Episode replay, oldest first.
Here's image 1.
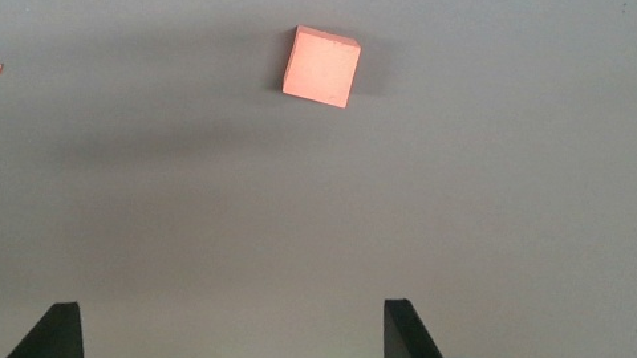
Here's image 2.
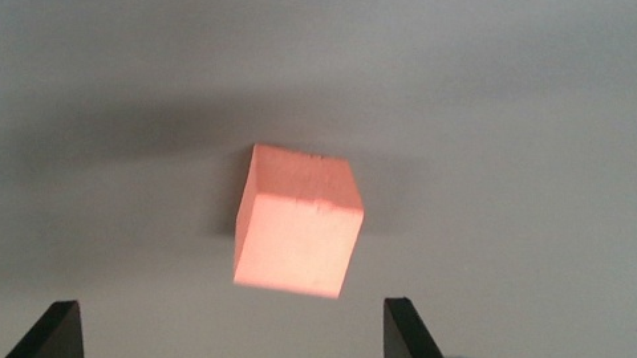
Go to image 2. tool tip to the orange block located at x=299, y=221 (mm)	117
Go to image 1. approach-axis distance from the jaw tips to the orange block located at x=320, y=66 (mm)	324
